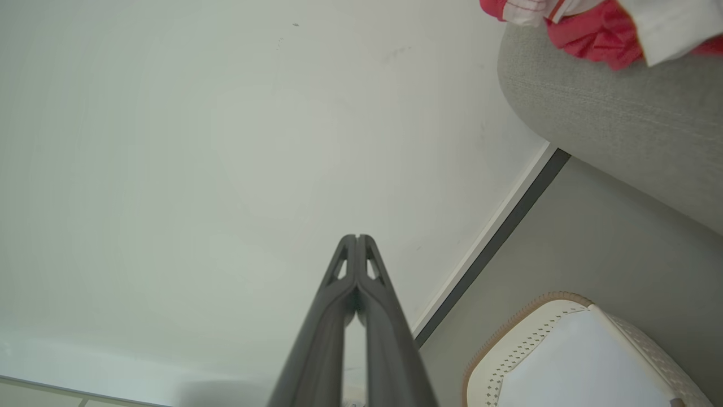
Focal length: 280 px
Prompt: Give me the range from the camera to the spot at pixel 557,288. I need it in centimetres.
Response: 52.2 centimetres

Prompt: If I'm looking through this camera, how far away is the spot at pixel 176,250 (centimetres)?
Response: 63.8 centimetres

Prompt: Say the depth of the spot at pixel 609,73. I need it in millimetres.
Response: 189 millimetres

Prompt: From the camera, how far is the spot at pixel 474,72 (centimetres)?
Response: 47.6 centimetres

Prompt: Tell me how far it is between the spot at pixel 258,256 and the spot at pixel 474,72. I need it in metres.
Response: 0.593 metres

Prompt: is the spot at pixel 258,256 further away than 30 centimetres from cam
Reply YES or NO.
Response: YES

